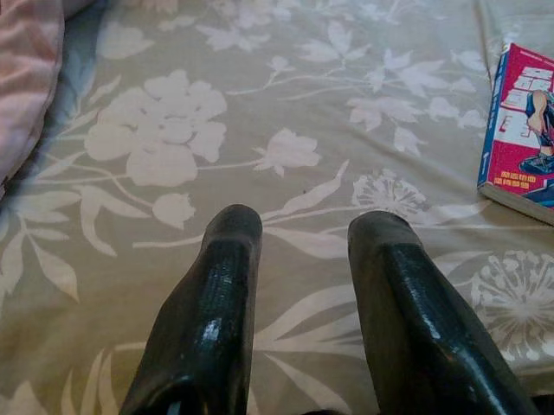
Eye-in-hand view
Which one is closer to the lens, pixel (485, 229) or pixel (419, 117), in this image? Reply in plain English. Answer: It looks like pixel (485, 229) is nearer.
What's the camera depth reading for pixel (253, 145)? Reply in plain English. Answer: I'd estimate 25.3 centimetres.
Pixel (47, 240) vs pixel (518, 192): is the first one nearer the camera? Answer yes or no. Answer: yes
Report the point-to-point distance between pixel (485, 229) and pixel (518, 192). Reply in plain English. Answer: That's roughly 3.4 centimetres.
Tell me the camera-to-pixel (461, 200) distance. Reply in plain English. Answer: About 24.9 centimetres from the camera.
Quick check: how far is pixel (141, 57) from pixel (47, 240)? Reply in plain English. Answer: Approximately 16.5 centimetres.
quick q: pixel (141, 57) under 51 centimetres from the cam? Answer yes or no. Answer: yes
